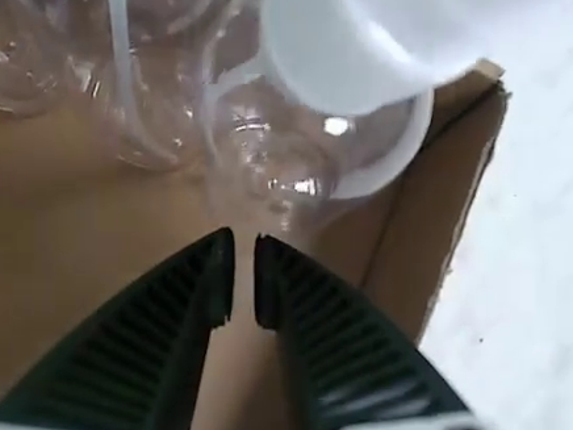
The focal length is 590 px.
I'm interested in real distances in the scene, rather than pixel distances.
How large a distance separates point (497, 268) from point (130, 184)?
0.393 ft

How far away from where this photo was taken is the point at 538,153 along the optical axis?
0.662ft

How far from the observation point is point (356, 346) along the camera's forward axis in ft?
0.33

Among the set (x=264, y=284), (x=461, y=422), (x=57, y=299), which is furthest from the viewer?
(x=57, y=299)

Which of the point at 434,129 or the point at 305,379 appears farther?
the point at 434,129

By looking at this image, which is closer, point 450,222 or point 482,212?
point 450,222

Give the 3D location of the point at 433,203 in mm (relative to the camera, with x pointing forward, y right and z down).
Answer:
(159, 39, -3)

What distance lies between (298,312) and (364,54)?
5.5 centimetres

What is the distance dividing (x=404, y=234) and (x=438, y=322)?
0.03 metres

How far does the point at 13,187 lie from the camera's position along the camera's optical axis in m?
0.18

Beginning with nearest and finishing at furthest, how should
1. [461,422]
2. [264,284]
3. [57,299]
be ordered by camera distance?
1. [461,422]
2. [264,284]
3. [57,299]

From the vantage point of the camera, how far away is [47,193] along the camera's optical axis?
0.606ft

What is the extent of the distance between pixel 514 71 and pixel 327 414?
163 mm

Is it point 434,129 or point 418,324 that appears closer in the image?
point 418,324

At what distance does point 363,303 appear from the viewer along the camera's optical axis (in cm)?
11.2

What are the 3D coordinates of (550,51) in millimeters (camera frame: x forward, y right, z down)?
(211, 94, -58)

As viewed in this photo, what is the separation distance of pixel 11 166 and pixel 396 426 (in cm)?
15.1

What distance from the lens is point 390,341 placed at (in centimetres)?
10.2

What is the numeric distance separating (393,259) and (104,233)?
88mm

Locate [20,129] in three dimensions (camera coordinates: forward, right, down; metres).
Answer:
(0.187, -0.085, -0.027)

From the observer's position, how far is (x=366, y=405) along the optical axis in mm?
88

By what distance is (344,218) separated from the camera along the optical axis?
0.19m

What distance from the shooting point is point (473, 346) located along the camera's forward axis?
18.5 cm
